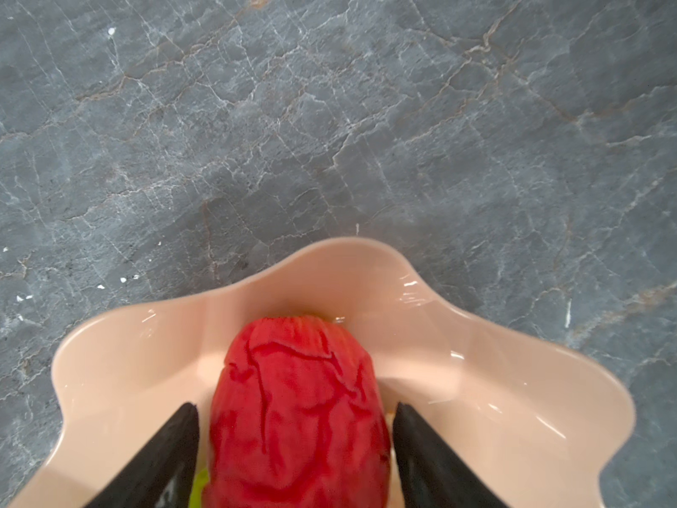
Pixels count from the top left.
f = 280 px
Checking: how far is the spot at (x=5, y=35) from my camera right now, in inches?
Approx. 5.4 inches
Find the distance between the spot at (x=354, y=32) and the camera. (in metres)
Approx. 0.166 metres
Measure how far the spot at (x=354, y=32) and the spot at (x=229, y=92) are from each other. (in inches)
Approx. 3.1 inches
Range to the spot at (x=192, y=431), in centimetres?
Approx. 7.4 centimetres
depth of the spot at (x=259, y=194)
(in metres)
Approx. 0.158 metres
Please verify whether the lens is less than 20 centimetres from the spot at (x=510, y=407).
Yes
